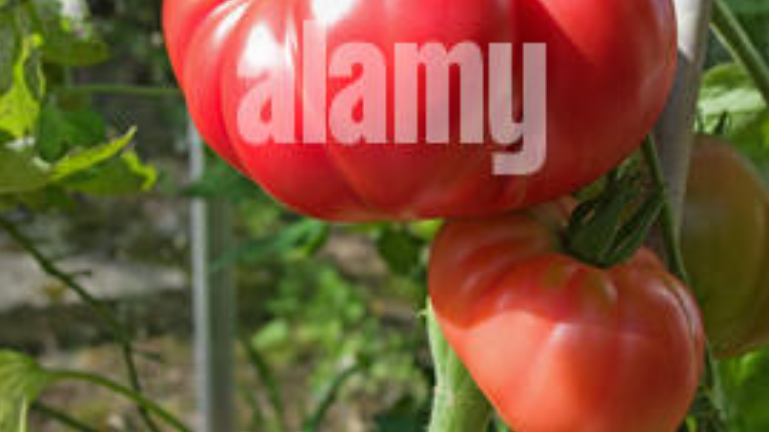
Looking at this photo, what's the depth of the smaller red tomato seen at (567,336) (meters)? No need to be exact. Tell me briefly.
Answer:
The depth of the smaller red tomato seen at (567,336) is 0.44 m.
gripper aperture needed for the smaller red tomato seen at (567,336) (meters)? No need to be exact. Tell me briefly.
Answer:
Measured across, the smaller red tomato seen at (567,336) comes to 0.07 m.
